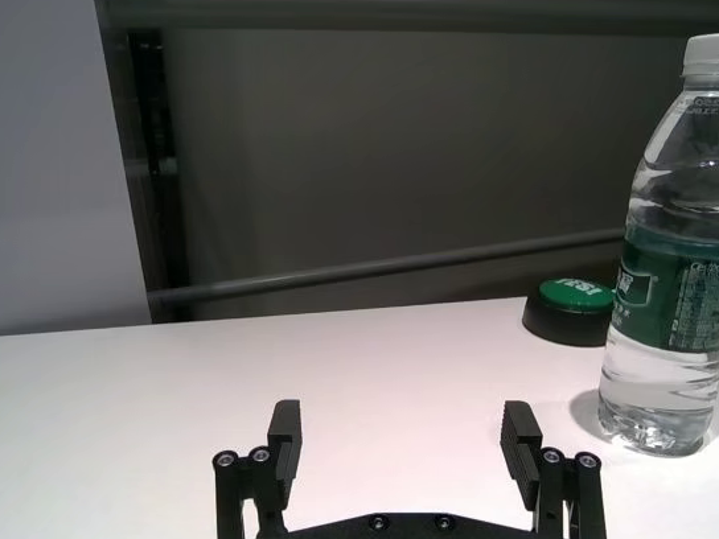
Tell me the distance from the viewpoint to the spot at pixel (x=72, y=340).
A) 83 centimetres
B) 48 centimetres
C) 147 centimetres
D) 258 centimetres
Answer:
B
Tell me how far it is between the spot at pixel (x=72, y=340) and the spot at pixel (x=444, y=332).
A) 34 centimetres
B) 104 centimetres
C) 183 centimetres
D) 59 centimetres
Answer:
A
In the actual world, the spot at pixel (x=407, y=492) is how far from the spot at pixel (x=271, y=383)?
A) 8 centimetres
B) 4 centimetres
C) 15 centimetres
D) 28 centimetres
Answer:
C
